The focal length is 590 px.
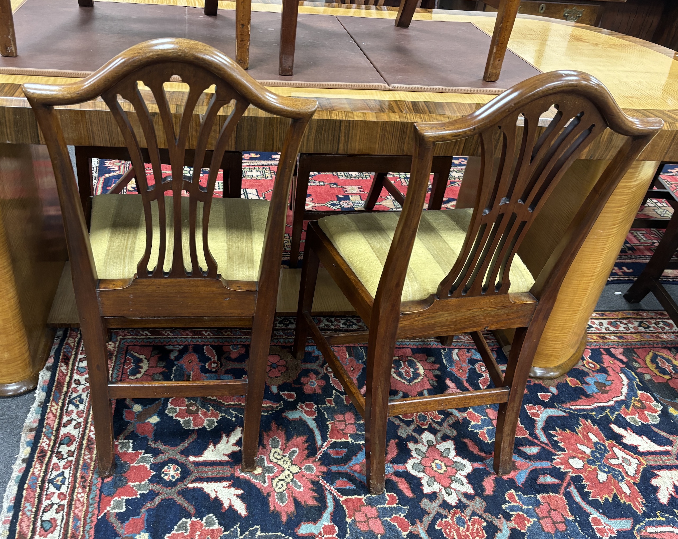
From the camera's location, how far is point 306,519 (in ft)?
4.48

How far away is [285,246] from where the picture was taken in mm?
2309

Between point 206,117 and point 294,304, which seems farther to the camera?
point 294,304

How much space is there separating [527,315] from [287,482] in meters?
0.71

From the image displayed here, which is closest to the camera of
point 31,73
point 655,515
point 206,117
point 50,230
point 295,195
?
point 206,117

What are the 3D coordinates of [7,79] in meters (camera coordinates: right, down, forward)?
(-0.68, -0.39, 1.19)

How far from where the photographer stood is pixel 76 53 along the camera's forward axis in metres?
1.34

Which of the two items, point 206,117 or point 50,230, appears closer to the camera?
point 206,117

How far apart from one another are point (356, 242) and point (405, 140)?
27cm

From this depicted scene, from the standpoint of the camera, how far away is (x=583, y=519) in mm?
1438

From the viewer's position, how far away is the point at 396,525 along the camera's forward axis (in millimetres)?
1380

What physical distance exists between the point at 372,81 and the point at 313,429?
919 mm

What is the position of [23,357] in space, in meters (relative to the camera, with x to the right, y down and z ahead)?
(-0.84, 0.24, 1.56)

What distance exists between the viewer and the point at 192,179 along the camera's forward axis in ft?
3.31

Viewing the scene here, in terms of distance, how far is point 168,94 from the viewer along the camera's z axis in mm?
1202

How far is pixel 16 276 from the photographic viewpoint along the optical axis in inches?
58.1

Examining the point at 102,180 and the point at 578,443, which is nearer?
the point at 578,443

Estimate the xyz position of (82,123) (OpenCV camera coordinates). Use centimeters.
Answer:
(-50, -29, 115)

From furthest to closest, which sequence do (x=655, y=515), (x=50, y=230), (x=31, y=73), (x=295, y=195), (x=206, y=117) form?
1. (x=295, y=195)
2. (x=50, y=230)
3. (x=655, y=515)
4. (x=31, y=73)
5. (x=206, y=117)

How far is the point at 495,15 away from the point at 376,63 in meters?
0.90

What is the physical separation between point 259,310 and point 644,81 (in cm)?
126

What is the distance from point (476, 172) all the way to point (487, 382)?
32.2 inches

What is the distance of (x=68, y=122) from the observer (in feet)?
3.77
